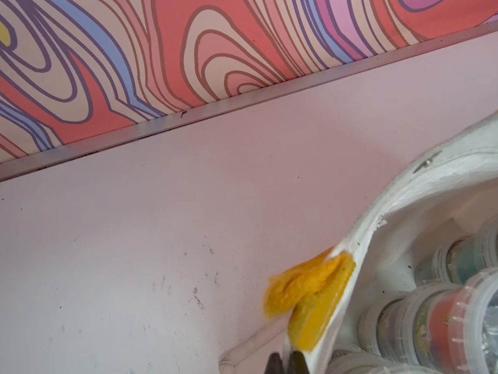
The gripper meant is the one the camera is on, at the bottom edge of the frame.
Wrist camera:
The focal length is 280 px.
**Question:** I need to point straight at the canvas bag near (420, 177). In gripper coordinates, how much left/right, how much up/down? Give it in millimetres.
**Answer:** 61 millimetres to the right / 47 millimetres up

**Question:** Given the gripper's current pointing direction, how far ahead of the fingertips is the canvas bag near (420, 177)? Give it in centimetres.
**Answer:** 5.3 centimetres

